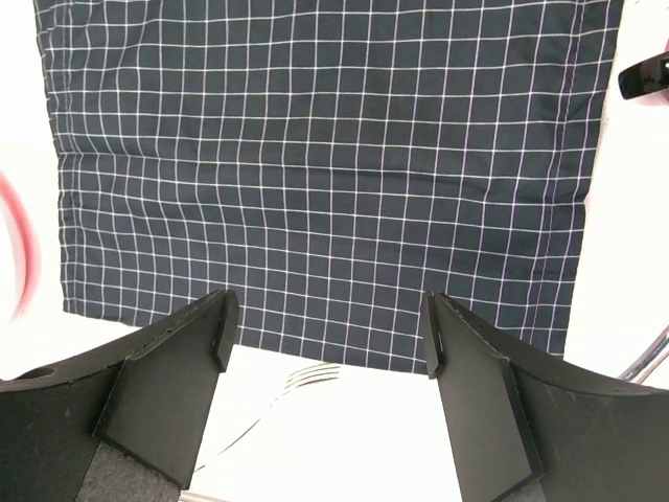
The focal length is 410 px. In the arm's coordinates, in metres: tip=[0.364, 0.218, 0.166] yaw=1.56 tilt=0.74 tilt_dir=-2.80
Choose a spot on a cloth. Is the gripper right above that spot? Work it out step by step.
Cloth: at (314, 157)
Going straight down, the gripper lands at: (398, 238)
Offset right in the image ≈ -0.060 m
Offset up in the image ≈ 0.055 m
Image right, in the arm's axes = (cos(yaw), sin(yaw)) = (cos(1.56), sin(1.56)) = (0.011, 1.000)
Image up, in the arm's axes = (-sin(yaw), cos(yaw)) = (-1.000, 0.011)
Move = offset right × image right + offset up × image up = -0.060 × (0.011, 1.000) + 0.055 × (-1.000, 0.011) = (-0.056, -0.059) m
New position = tip + move = (0.364, 0.218) + (-0.056, -0.059) = (0.308, 0.159) m
Length of the move = √((-0.056)² + (-0.059)²) = 0.081 m
Lined up (within 0.02 m)? 0.081 ≥ 0.02, so no
